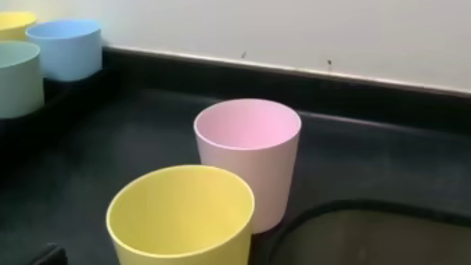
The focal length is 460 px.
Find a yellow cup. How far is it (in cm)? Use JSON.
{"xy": [178, 214], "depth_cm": 28.3}
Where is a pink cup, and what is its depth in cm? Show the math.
Location: (245, 128)
Opposite edges: (200, 155), (291, 171)
Size in pixels = sqrt((291 - 200)**2 + (171 - 155)**2) = 92 px
Physical size ~ 6.6 cm
Distance from the camera = focal length * physical size / size in pixels = 460 * 6.6 / 92 = 33.0 cm
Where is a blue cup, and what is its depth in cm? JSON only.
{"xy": [67, 38], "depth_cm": 47.8}
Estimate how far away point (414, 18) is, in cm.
45.9
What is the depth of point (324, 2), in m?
0.474
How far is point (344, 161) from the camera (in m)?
0.434
